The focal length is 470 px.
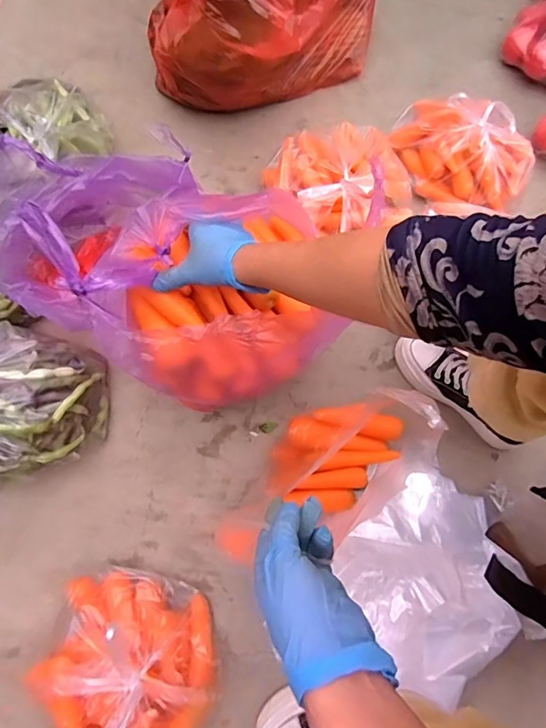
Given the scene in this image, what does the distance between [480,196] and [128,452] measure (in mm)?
750

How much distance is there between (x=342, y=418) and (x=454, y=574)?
10.43 inches

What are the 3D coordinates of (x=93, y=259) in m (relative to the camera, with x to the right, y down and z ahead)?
(-0.278, -0.169, 0.741)

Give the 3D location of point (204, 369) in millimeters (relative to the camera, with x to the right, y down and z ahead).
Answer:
(-74, 2, 529)

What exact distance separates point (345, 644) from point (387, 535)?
1.465 ft

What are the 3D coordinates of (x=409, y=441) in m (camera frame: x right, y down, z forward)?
(0.202, 0.109, 0.681)

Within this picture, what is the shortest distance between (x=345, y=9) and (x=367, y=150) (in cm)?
32.9

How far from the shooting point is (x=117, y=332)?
47.7 centimetres

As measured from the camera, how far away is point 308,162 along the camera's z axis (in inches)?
31.35

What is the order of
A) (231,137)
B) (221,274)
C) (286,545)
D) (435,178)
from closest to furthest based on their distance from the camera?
(286,545)
(221,274)
(435,178)
(231,137)

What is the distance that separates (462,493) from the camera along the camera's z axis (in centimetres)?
76.5

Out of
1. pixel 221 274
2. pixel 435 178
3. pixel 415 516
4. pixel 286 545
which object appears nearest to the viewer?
pixel 286 545

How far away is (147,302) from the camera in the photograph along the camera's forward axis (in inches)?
20.74

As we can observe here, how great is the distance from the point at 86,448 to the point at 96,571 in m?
0.183

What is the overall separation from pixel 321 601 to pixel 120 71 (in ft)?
3.384

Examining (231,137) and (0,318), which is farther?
(231,137)

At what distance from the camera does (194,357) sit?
1.701 ft

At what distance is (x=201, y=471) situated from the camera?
0.790 m

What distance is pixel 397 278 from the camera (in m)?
0.318

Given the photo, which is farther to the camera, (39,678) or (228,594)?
(228,594)

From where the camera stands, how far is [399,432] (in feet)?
2.301

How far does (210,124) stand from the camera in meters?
0.892

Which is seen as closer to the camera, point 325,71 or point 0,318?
point 0,318
